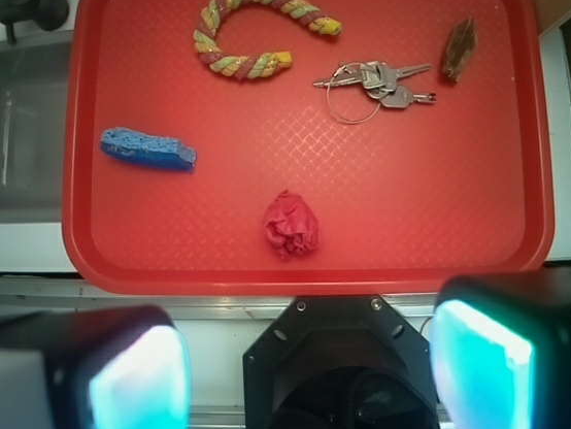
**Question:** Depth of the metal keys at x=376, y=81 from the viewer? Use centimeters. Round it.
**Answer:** Looks like 28 centimeters.

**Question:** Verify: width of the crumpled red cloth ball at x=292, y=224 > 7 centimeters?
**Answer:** no

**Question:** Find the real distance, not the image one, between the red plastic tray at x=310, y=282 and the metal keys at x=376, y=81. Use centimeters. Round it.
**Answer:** It comes to 17 centimeters.

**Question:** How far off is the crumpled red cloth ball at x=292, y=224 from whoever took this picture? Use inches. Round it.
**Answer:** The depth is 9 inches.

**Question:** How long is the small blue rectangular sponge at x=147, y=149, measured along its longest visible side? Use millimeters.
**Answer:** I'd guess 74 millimeters.

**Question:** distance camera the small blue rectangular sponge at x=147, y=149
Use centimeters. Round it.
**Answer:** Roughly 25 centimeters from the viewpoint.

